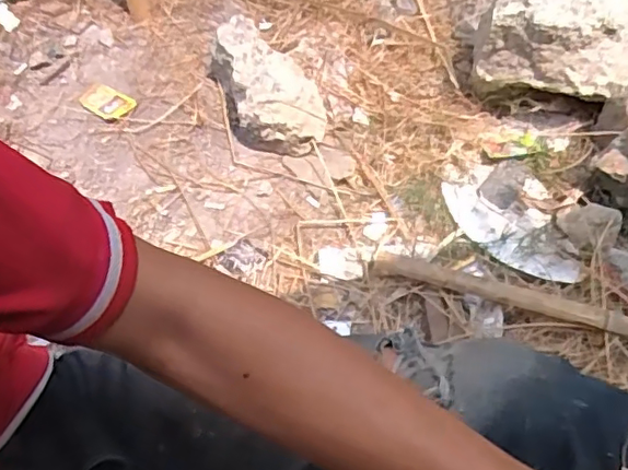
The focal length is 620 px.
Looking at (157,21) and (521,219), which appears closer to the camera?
(521,219)

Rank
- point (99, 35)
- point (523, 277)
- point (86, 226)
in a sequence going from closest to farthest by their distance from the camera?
point (86, 226) → point (523, 277) → point (99, 35)

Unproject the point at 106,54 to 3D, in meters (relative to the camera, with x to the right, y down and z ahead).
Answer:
(-0.418, -0.365, 1.260)

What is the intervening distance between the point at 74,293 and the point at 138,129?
92.9 centimetres

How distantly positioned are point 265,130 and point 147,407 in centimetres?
66.4

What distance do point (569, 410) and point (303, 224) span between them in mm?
584

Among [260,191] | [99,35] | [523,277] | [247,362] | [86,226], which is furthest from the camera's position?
[99,35]

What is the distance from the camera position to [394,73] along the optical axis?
1253 millimetres

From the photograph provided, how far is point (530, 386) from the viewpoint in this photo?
1.845 feet

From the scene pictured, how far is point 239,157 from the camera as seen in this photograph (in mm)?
1158

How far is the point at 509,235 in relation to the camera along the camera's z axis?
1.021 m

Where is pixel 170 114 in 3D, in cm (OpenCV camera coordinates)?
(-27.1, -22.7, 117.5)

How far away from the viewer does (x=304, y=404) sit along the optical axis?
342 millimetres

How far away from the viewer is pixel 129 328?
342 mm

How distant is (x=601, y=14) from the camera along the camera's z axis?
1050mm

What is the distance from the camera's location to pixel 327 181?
110.3 centimetres

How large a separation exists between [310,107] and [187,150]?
0.240 metres

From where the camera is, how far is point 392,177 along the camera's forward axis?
1117 mm

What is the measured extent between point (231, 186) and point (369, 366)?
2.649ft

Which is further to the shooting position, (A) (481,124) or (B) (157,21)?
(B) (157,21)

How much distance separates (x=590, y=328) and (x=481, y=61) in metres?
0.508

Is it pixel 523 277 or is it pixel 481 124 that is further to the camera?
pixel 481 124

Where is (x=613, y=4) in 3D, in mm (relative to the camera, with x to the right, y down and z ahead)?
(536, -413, 1120)
